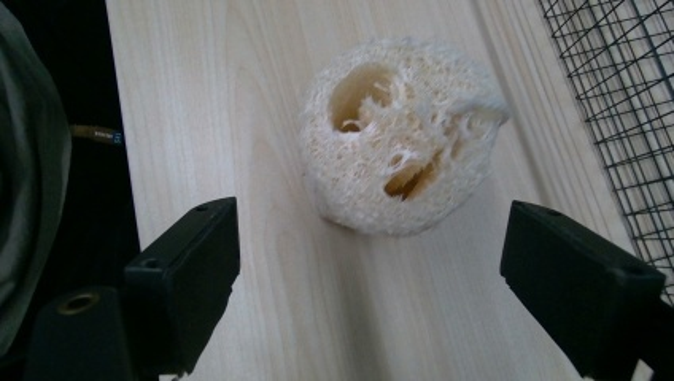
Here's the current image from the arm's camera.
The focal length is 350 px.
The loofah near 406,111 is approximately 59 millimeters in width.
